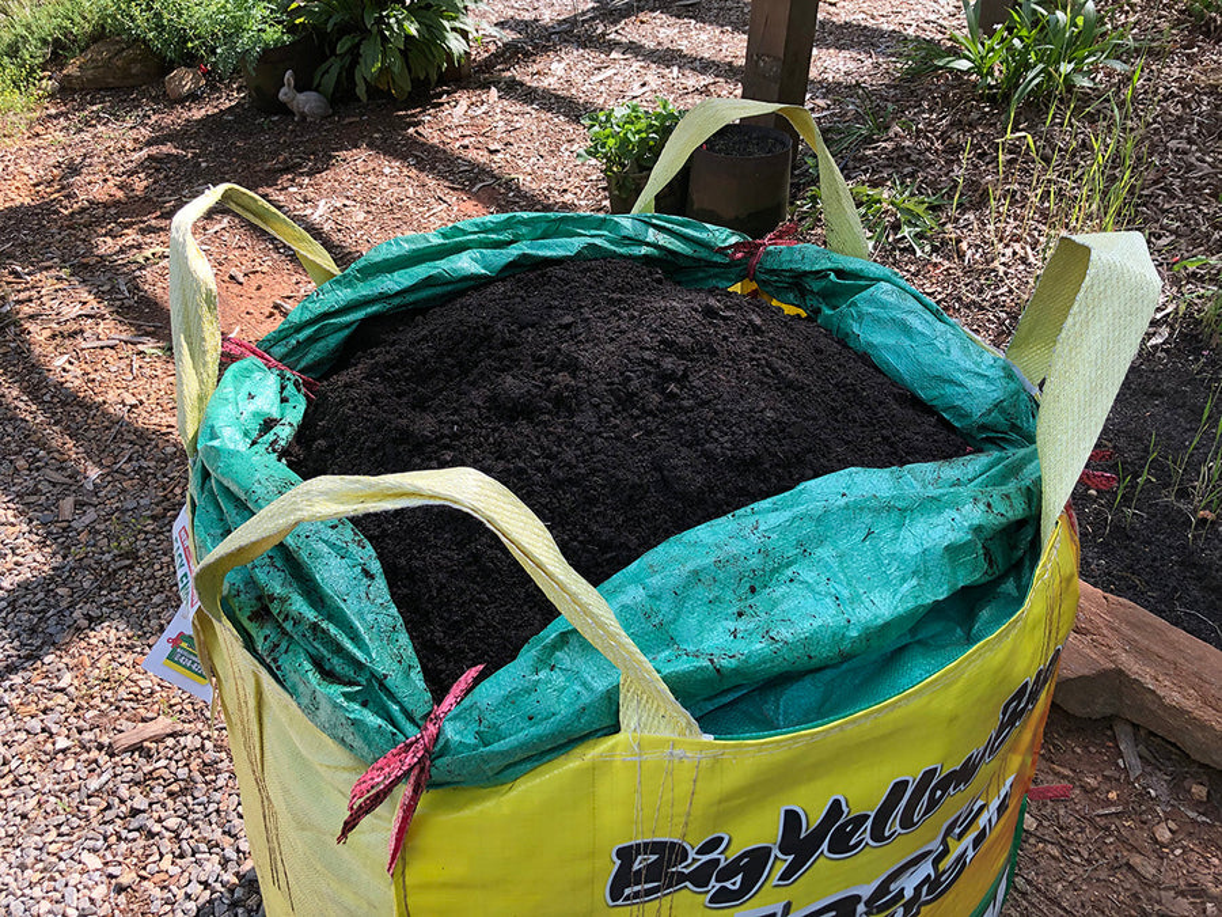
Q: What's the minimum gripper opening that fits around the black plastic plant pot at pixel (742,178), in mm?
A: 240 mm
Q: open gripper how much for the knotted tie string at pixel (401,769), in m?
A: 0.047 m
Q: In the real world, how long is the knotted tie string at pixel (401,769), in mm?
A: 206 mm
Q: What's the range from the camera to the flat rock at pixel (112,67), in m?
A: 4.497 m
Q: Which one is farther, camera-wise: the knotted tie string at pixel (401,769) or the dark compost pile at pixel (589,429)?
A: the dark compost pile
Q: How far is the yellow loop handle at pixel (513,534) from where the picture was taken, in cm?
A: 114.8 cm
